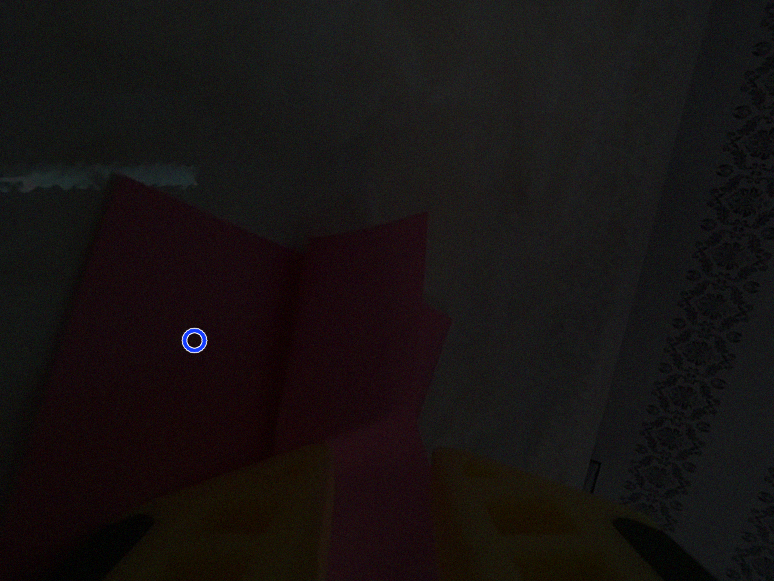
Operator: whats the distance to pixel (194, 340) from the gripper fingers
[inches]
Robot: ~1.8 in.
